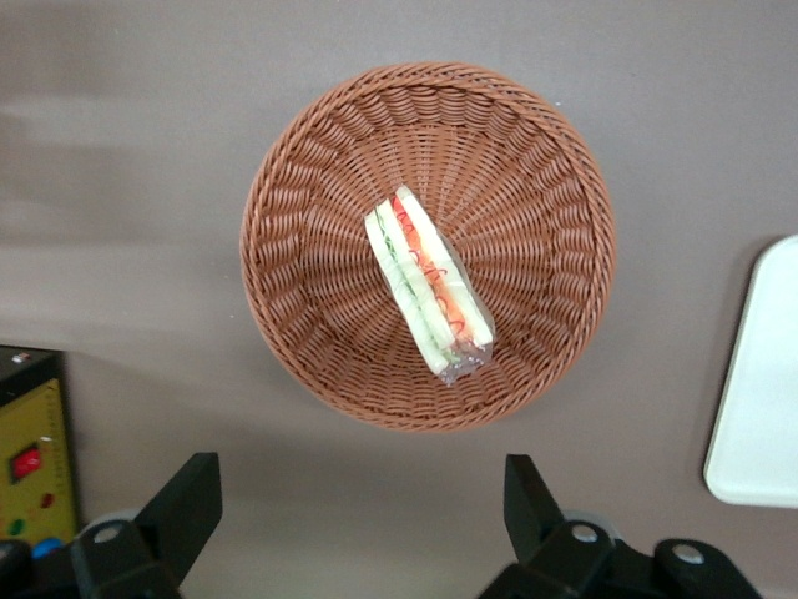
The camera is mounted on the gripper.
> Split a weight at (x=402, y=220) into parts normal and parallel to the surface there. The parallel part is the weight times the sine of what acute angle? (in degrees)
45
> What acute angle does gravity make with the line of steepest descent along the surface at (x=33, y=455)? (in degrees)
0
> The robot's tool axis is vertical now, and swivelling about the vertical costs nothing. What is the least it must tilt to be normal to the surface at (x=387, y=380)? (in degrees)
57
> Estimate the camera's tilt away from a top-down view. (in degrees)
15
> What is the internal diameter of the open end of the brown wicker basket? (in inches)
10.7
